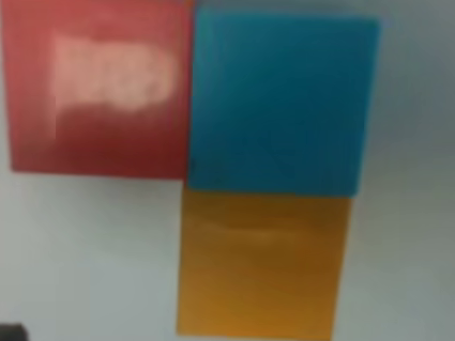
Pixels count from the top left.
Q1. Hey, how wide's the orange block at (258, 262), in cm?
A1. 3.9 centimeters.

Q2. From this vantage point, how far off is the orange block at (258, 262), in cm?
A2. 15.6 centimeters.

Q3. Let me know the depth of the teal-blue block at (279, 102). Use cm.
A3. 13.9 centimeters.

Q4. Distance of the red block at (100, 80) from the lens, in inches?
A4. 5.5 inches.

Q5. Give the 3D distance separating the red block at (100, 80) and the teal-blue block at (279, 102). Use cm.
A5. 3.9 centimeters.

